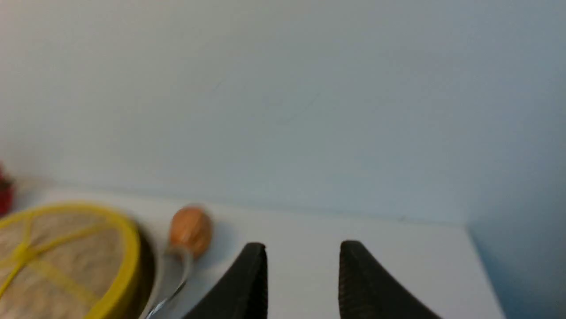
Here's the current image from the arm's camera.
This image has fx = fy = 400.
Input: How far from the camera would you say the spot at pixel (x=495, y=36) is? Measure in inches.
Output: 20.4
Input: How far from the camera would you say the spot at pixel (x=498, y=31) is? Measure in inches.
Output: 20.3
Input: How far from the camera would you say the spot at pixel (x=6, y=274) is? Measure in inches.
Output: 16.6
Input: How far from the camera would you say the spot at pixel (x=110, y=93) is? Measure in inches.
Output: 24.4
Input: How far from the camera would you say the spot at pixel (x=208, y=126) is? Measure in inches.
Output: 24.9
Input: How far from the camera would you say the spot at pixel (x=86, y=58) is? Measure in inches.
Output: 23.4
